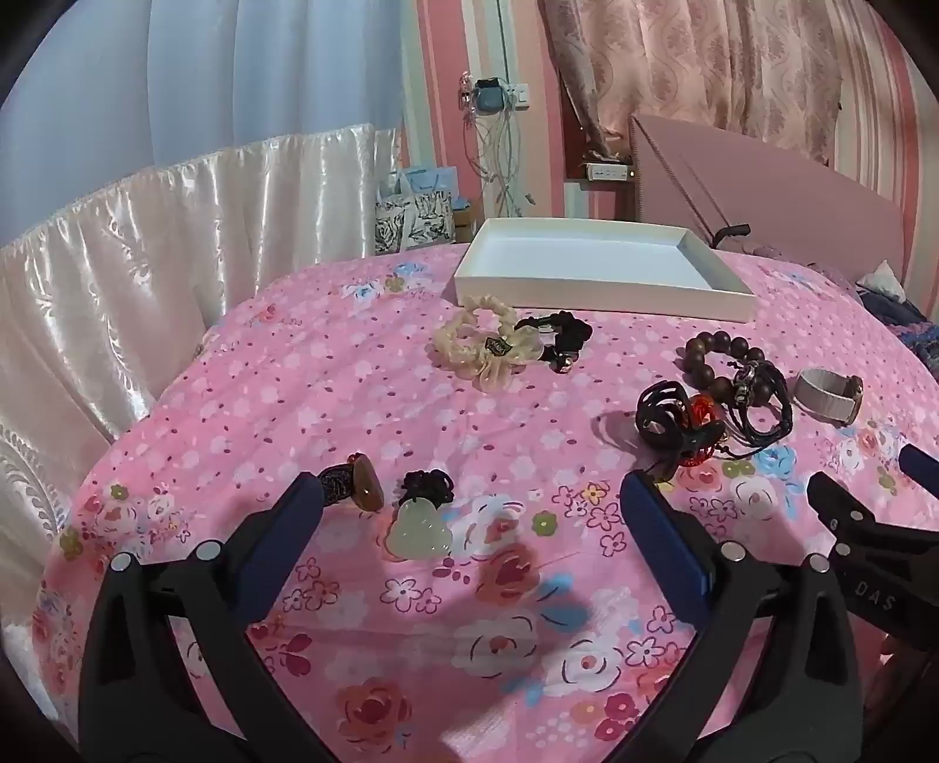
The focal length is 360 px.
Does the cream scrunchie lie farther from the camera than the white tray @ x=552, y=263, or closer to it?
closer
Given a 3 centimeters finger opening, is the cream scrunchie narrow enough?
no
